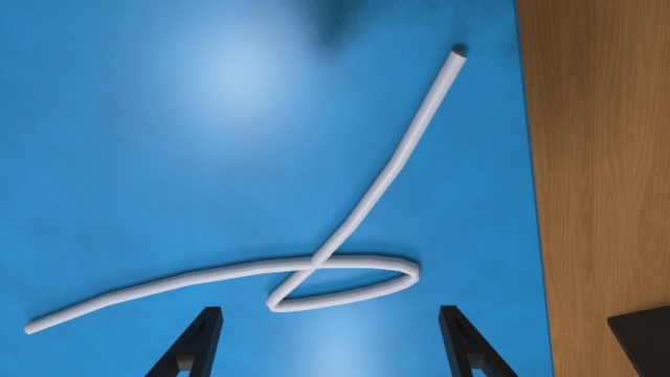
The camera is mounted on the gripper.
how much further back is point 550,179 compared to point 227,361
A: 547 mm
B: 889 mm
B: 889 mm
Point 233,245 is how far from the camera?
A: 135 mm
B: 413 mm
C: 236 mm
C: 236 mm
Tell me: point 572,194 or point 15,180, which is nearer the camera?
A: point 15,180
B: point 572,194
A: point 15,180
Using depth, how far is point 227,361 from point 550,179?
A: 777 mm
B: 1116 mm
B: 1116 mm
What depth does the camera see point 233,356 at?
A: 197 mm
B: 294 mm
B: 294 mm
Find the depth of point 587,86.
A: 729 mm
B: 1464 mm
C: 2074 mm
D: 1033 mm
D: 1033 mm
